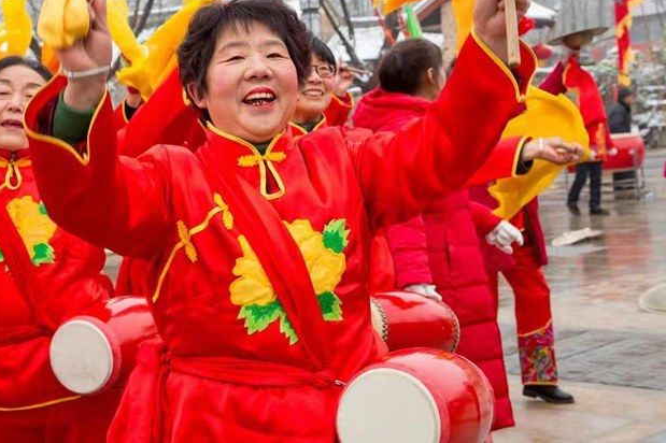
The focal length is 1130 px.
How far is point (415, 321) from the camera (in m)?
3.48
